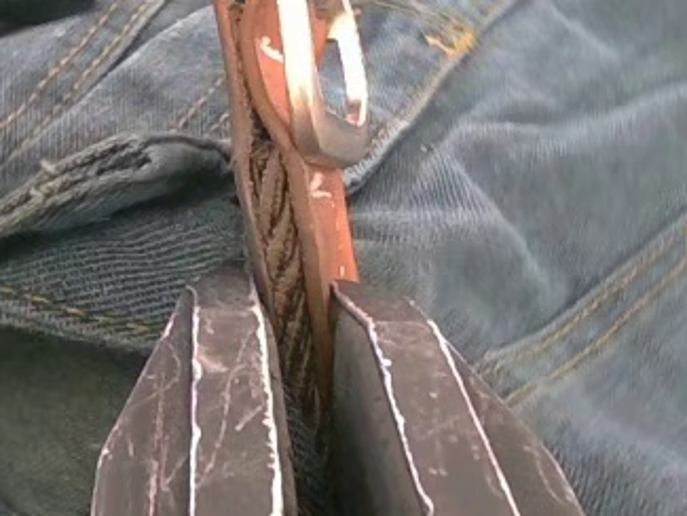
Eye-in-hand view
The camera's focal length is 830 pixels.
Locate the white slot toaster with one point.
I can't tell, because I don't see any white slot toaster.

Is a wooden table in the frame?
Nope

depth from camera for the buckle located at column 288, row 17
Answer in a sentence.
Its depth is about 9.6 cm.

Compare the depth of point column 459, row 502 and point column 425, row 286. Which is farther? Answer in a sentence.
Point column 425, row 286 is the farther one.

